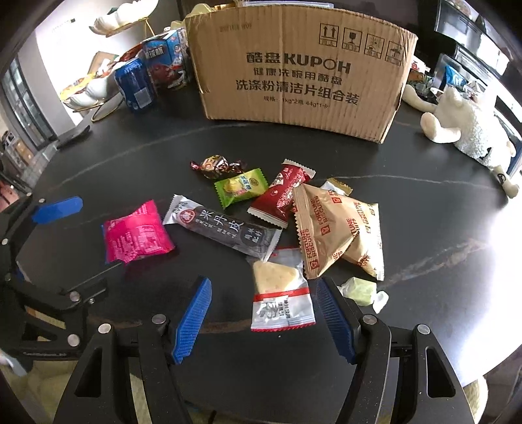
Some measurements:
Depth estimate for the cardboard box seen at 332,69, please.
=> 146 mm
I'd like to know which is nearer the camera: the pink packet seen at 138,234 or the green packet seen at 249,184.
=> the pink packet
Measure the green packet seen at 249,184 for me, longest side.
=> 47 mm
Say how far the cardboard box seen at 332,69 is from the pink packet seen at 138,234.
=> 236 mm
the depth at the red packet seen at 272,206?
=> 161 mm
